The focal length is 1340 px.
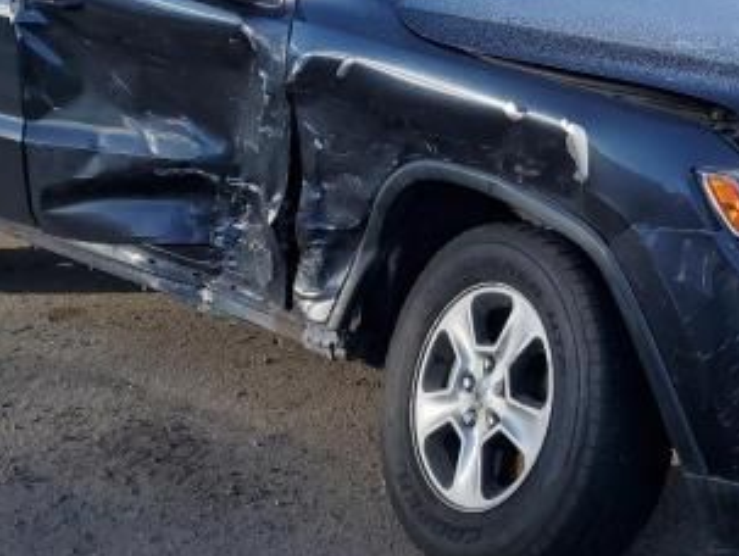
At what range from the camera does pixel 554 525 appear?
2894 millimetres

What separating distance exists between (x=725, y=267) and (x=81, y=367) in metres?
2.54

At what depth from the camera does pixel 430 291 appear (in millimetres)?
3216

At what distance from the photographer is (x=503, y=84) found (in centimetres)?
294

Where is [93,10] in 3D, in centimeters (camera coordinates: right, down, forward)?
(-80, -78, 390)

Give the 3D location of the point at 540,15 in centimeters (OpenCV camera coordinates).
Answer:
(42, -64, 321)

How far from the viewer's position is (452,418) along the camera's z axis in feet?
10.5

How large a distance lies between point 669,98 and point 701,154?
15 cm

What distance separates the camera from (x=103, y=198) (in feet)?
13.2

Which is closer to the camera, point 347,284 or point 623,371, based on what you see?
point 623,371

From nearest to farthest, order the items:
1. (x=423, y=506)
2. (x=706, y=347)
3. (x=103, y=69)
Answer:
1. (x=706, y=347)
2. (x=423, y=506)
3. (x=103, y=69)

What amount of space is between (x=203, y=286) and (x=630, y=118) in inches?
59.0

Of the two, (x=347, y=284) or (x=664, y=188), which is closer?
(x=664, y=188)

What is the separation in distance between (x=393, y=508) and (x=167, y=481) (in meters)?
0.69

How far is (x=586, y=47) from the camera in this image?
294 centimetres

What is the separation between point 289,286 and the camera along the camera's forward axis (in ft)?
11.7

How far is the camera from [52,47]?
13.3 feet

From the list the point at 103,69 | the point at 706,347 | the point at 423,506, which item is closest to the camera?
the point at 706,347

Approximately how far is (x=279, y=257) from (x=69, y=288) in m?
2.05

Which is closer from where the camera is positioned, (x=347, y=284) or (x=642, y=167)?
(x=642, y=167)

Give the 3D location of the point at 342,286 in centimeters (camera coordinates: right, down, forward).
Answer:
(-7, 2, 341)

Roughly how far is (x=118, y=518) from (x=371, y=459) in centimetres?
74

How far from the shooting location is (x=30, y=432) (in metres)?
4.00
